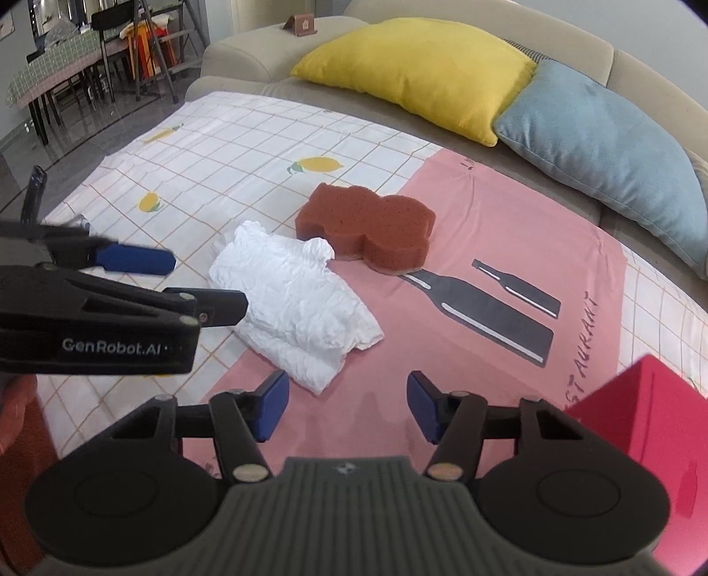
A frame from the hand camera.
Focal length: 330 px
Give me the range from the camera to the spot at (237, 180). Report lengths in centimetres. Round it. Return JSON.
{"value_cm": 38}
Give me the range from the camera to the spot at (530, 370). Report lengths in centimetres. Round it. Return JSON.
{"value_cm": 24}
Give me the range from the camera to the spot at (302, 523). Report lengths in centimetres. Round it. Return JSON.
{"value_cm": 4}
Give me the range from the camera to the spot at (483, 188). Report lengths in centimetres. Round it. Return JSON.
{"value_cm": 38}
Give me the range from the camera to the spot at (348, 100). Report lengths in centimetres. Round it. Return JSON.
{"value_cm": 54}
